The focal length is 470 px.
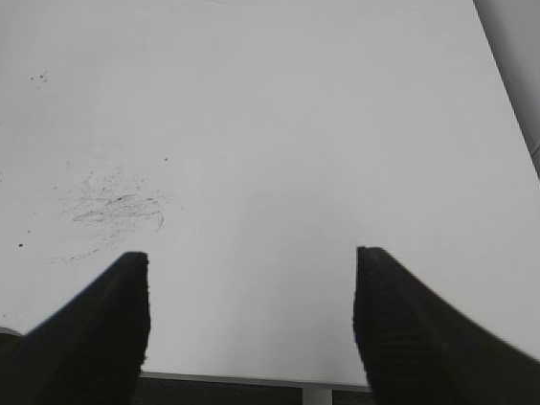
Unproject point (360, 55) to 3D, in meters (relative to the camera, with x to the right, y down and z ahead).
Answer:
(0.103, -0.169, 0.536)

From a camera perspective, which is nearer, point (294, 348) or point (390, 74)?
point (294, 348)

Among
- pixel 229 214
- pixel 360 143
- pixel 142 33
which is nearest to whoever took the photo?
pixel 229 214

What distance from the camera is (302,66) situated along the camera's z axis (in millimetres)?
519

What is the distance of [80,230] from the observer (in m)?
0.389

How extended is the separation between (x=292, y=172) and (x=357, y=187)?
6.1 centimetres

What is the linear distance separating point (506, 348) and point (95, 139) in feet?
1.400

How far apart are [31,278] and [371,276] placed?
13.12 inches

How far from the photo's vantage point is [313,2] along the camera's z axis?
0.587 meters

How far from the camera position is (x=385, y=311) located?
9.8cm

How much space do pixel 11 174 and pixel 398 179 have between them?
0.350 meters

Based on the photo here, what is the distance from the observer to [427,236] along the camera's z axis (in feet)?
1.342

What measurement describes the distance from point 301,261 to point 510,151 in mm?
248

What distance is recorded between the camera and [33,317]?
0.347 m

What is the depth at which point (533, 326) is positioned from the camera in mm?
373

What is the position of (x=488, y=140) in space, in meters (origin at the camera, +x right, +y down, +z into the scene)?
(0.219, -0.063, 0.477)

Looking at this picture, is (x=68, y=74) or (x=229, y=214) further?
(x=68, y=74)

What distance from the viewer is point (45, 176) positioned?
0.416 metres

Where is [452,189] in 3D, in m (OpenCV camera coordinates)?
(0.168, -0.013, 0.440)

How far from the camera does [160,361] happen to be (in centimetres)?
33.8

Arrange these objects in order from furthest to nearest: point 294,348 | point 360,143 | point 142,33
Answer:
point 142,33, point 360,143, point 294,348

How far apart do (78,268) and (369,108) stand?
318 millimetres

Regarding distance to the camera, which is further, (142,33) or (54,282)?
(142,33)
